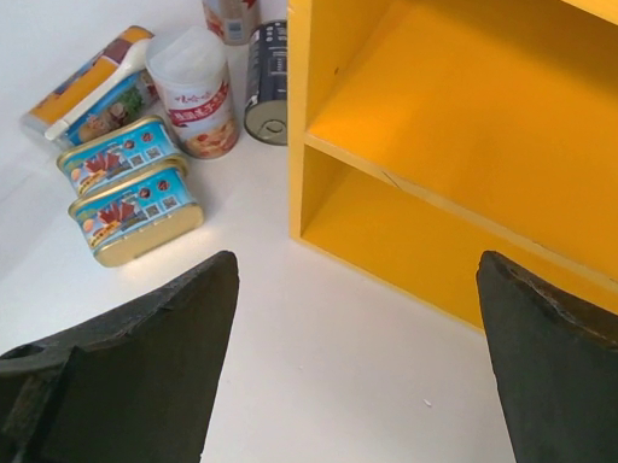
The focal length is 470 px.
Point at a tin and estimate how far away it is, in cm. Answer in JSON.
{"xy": [150, 209], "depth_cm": 40.0}
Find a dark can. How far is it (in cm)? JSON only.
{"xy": [266, 91], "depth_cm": 44.5}
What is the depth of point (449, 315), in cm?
44.3
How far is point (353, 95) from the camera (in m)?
0.309
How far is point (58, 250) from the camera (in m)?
0.426
